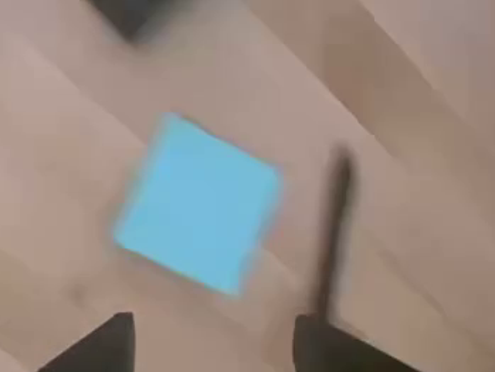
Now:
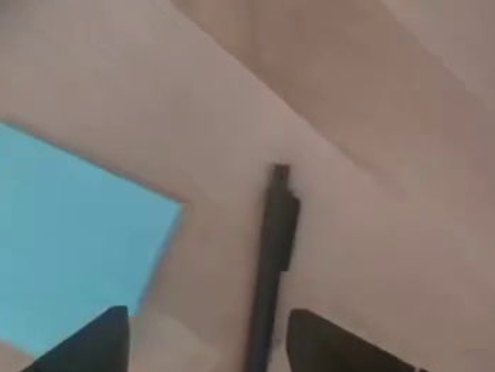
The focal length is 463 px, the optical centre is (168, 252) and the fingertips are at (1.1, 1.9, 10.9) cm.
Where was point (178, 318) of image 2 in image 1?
[273, 253]
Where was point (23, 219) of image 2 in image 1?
[186, 182]
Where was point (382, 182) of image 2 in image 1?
[401, 164]
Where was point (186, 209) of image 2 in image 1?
[283, 178]
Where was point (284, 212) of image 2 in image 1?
[341, 182]
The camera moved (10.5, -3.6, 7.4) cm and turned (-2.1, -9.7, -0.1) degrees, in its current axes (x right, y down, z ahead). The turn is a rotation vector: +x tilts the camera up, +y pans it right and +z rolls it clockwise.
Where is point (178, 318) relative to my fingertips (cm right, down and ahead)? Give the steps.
In image 1: (273, 253)
Lens distortion: small
Without the rotation = (273, 253) rotated by (2.1, 9.7, 0.1) degrees = (360, 236)
Parallax in x = 360 - 178 = 182 px
Pixels from centre = 360 - 168 = 192 px
Depth = (focal length × move right - pixels from centre × move ahead) / parallax = (463 × 10.5 - 192 × 7.4) / 182 = (4861.5 - 1420.8) / 182 = 3440.7 / 182 = 18.9 cm
Right of the camera = (x - centre x) × depth / focal length = (178 - 168) × 18.9 / 463 = 0.4 cm
Down from the camera = (y - centre y) × depth / focal length = (318 - 252) × 18.9 / 463 = 2.7 cm
From the fingertips = (right, down, depth) - fingertips = (0.4, 2.7, 18.9) - (1.1, 1.9, 10.9) = (-0.7, 0.8, 8.0) cm
Is that point where the fingertips would close? no
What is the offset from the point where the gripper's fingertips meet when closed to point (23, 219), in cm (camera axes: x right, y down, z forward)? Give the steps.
In image 1: (186, 182)
Lens distortion: small
Without the rotation = (186, 182) rotated by (2.1, 9.7, 0.1) degrees = (266, 163)
Parallax in x = 266 - 23 = 243 px
Pixels from centre = 266 - 168 = 98 px
Depth = (focal length × move right - pixels from centre × move ahead) / parallax = (463 × 10.5 - 98 × 7.4) / 243 = (4861.5 - 725.2) / 243 = 4136.3 / 243 = 17.0 cm
Right of the camera = (x - centre x) × depth / focal length = (23 - 168) × 17.0 / 463 = -5.3 cm
Down from the camera = (y - centre y) × depth / focal length = (219 - 252) × 17.0 / 463 = -1.2 cm
From the fingertips = (right, down, depth) - fingertips = (-5.3, -1.2, 17.0) - (1.1, 1.9, 10.9) = (-6.4, -3.1, 6.1) cm
Is that point where the fingertips would close? no
